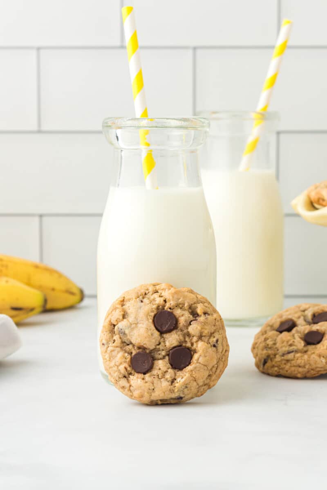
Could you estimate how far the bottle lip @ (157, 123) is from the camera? The camera sees the bottle lip @ (157, 123) at a depth of 0.495 m.
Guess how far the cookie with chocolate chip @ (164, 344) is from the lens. The distance between the lens and the cookie with chocolate chip @ (164, 344) is 0.482 m.
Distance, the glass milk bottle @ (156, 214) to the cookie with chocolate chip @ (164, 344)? A string stretched from the glass milk bottle @ (156, 214) to the cookie with chocolate chip @ (164, 344) would measure 0.071 m.
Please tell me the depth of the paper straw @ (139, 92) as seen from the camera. The camera is separated from the paper straw @ (139, 92) by 0.517 m.
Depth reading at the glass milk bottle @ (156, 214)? The glass milk bottle @ (156, 214) sits 0.507 m from the camera.
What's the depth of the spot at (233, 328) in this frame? From where the picture was taken, the spot at (233, 328) is about 0.668 m away.
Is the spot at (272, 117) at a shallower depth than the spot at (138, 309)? nope
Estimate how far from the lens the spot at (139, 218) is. In this image, the depth of the spot at (139, 218) is roughly 0.508 m.
